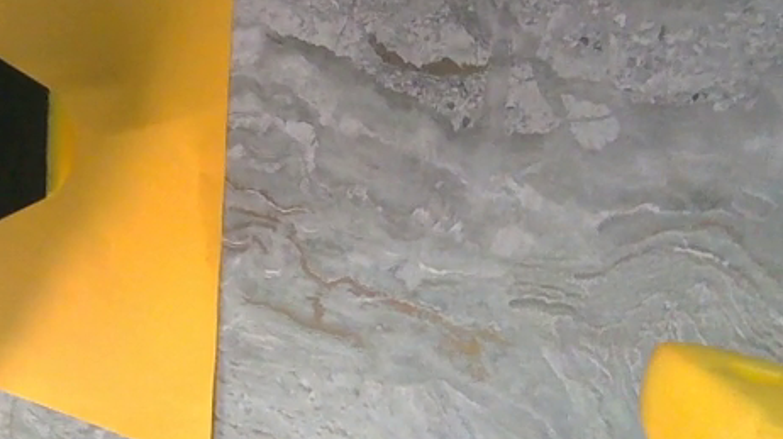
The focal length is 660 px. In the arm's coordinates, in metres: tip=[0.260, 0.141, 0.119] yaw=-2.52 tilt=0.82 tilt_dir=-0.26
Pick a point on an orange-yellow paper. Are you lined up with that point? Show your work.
Orange-yellow paper: pixel (83, 297)
Going straight down, the gripper lands at: (531, 307)
Offset right in the image ≈ -0.185 m
Offset up in the image ≈ -0.004 m
Image right, in the arm's axes = (cos(yaw), sin(yaw)) = (cos(-2.52), sin(-2.52)) = (-0.813, -0.582)
Image up, in the arm's axes = (-sin(yaw), cos(yaw)) = (0.582, -0.813)
Move = offset right * image right + offset up * image up = -0.185 * (-0.813, -0.582) + (-0.004) * (0.582, -0.813) = (0.148, 0.111) m
New position = tip + move = (0.260, 0.141) + (0.148, 0.111) = (0.408, 0.252) m
Distance to move = sqrt(0.148^2 + 0.111^2) = 0.185 m
Lined up (within 0.02 m)? 0.185 >= 0.02, so no
